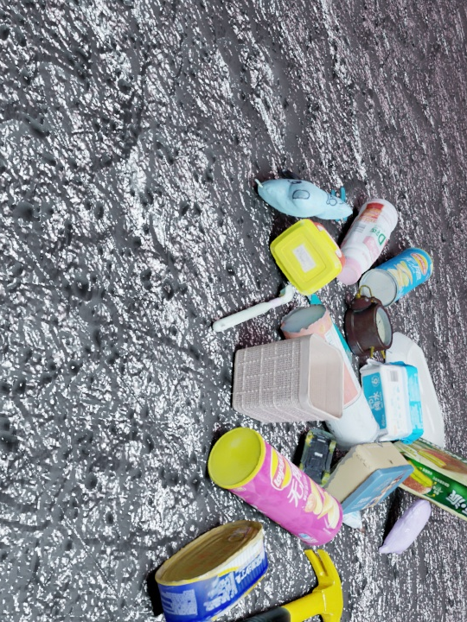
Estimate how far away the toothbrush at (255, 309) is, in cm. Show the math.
Edges: (214, 331), (295, 288)
Physical span across the line of sight ~ 11.6 cm
Span in pixels = sqrt((295 - 214)**2 + (331 - 288)**2) = 92 px
Focal length ~ 790 px
Distance from the camera = focal length * physical span / span in pixels = 790 * 11.6 / 92 = 99.6 cm
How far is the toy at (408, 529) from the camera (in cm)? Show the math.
Edges: (426, 500), (389, 553)
Physical span across the line of sight ~ 10.4 cm
Span in pixels = sqrt((426 - 389)**2 + (553 - 500)**2) = 65 px
Distance from the camera = focal length * physical span / span in pixels = 790 * 10.4 / 65 = 126.4 cm
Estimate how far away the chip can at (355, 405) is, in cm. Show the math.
Edges: (299, 307), (366, 443)
Physical span across the line of sight ~ 21.3 cm
Span in pixels = sqrt((366 - 299)**2 + (443 - 307)**2) = 152 px
Distance from the camera = focal length * physical span / span in pixels = 790 * 21.3 / 152 = 110.7 cm
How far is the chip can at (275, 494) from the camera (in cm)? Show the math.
Edges: (214, 444), (341, 526)
Physical span across the line of sight ~ 18.1 cm
Span in pixels = sqrt((341 - 214)**2 + (526 - 444)**2) = 151 px
Distance from the camera = focal length * physical span / span in pixels = 790 * 18.1 / 151 = 94.7 cm
